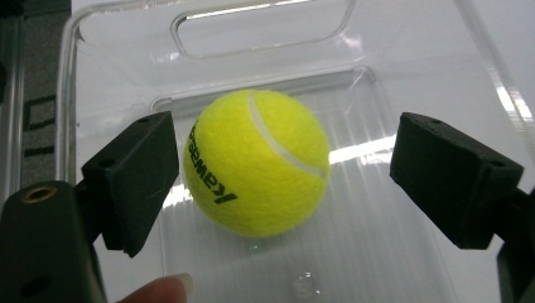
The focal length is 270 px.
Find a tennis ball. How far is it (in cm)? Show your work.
Position in the image: (256, 148)
Edge pixels: (184, 163), (328, 163)
Size in pixels = 328 - 184 = 144 px
Real size ≈ 5.6 cm
Depth = focal length × real size / size in pixels = 270 × 5.6 / 144 = 10.5 cm
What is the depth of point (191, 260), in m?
0.149
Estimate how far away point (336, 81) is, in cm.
18.3
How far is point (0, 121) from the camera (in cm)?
86.2
